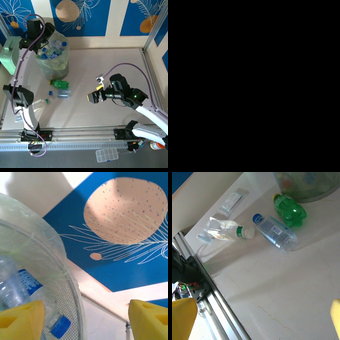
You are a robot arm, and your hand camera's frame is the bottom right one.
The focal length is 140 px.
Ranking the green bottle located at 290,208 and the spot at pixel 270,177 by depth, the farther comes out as the spot at pixel 270,177.
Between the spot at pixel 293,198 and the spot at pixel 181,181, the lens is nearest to the spot at pixel 293,198.
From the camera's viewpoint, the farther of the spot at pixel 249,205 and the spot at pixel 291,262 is the spot at pixel 249,205.
